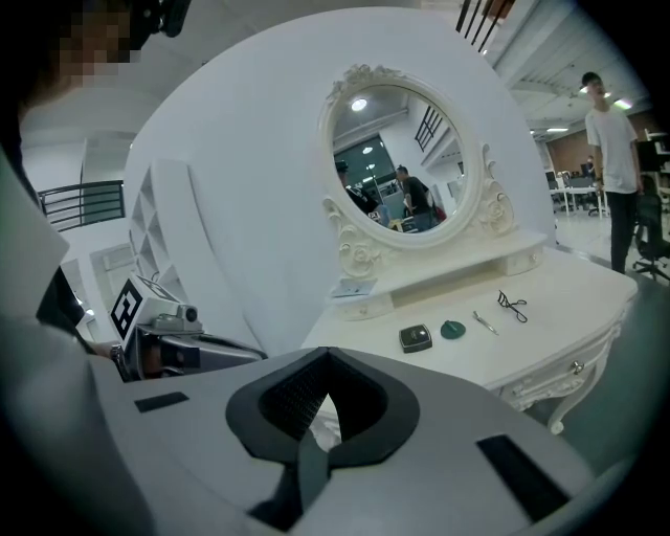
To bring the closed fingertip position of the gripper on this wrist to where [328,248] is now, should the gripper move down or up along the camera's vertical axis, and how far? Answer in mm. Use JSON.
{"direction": "up", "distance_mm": 131}

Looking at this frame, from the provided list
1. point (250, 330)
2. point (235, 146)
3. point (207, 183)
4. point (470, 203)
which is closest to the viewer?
point (470, 203)

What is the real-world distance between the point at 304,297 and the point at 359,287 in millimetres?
310

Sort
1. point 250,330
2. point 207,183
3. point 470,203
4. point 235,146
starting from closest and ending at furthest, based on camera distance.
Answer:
point 470,203 → point 235,146 → point 207,183 → point 250,330

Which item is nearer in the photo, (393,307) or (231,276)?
(393,307)

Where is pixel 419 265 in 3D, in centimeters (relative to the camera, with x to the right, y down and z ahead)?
(29.5, -1.1, 50.7)

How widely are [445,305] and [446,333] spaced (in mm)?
123

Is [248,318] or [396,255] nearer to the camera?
[396,255]

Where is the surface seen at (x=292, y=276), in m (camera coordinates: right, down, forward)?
(-0.184, 0.037, 0.698)

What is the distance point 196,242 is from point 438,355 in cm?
109.0

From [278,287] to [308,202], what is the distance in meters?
0.411

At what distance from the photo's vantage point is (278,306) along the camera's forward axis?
768 mm

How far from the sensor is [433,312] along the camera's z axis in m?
0.381

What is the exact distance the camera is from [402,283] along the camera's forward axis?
1.403 feet

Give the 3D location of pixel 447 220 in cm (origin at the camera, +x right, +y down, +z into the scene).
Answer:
(38.7, -16.5, 45.9)

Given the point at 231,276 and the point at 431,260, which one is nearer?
the point at 431,260

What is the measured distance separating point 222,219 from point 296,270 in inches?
19.77

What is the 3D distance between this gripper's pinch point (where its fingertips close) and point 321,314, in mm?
563

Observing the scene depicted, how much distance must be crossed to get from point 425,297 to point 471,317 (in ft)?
0.564

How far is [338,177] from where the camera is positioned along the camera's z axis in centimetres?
50.2

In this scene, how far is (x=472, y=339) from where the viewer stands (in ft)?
0.798

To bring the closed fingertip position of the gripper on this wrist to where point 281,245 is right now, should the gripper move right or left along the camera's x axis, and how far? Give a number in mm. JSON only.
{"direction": "left", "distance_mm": 223}

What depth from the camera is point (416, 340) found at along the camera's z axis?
11.72 inches

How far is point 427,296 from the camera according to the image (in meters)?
0.461

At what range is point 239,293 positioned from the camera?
82.2 centimetres

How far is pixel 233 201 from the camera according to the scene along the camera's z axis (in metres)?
0.670

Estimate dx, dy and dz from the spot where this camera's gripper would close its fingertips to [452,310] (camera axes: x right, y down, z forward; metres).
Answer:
(0.319, 0.057, 0.245)
